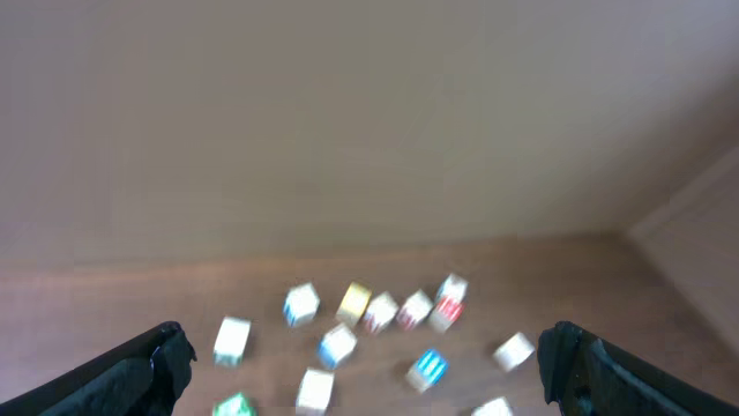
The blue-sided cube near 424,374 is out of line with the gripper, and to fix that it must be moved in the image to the left.
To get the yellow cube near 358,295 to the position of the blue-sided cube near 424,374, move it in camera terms 78 millimeters to the right, 86 millimeters down and 37 millimeters back.
